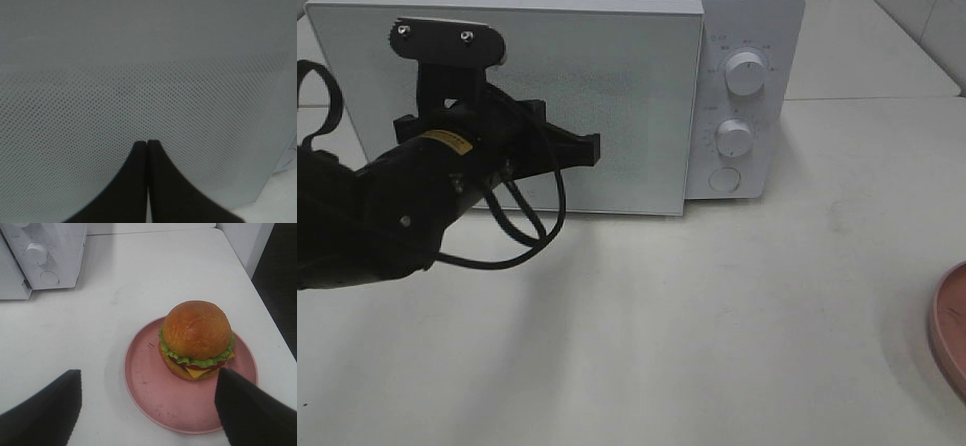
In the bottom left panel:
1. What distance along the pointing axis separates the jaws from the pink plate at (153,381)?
20.8 centimetres
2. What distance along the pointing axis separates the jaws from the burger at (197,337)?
17.7 centimetres
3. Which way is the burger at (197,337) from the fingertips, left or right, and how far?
Right by 6.8 centimetres
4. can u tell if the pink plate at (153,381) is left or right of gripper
Right
